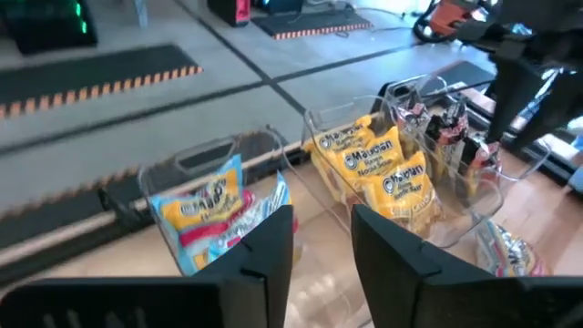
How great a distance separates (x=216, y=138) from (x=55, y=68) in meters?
1.09

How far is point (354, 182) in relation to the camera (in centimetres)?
39.7

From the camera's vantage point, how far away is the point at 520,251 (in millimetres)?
369

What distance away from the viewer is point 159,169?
1.097ft

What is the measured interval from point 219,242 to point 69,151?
1.48 metres

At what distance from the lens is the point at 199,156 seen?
0.36 m

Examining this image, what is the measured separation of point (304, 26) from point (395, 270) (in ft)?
9.20

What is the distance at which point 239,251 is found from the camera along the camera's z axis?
0.226 ft

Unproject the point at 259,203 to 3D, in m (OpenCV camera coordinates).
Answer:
(-0.039, 0.041, 0.326)

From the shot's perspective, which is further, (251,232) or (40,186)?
(40,186)

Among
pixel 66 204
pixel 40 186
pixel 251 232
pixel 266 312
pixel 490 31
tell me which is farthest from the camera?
pixel 40 186

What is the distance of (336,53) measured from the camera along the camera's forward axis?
2469 millimetres

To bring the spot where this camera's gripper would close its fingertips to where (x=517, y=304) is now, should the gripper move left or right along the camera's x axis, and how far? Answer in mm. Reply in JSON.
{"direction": "right", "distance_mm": 18}

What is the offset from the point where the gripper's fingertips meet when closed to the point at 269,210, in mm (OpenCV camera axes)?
(-36, 27, 201)

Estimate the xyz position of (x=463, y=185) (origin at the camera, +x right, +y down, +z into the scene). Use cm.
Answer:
(26.9, 3.0, 46.6)

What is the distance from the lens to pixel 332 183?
0.44 m

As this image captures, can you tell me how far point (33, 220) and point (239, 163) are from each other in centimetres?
24.2

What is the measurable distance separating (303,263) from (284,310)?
304 millimetres

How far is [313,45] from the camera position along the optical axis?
250.4 cm

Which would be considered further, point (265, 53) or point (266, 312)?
point (265, 53)

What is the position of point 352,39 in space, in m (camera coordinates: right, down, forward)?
(0.547, -1.183, 2.732)

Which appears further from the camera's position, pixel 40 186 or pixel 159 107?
pixel 159 107

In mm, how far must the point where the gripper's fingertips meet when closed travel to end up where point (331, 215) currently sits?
338

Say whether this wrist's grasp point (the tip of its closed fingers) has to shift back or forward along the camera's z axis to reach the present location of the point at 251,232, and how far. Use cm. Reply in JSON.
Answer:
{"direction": "back", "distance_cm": 2.9}

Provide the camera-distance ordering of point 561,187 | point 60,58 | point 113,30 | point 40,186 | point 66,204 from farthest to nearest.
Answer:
point 113,30, point 60,58, point 40,186, point 561,187, point 66,204

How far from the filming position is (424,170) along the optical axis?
43.0 cm

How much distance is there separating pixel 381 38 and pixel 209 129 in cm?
212.3
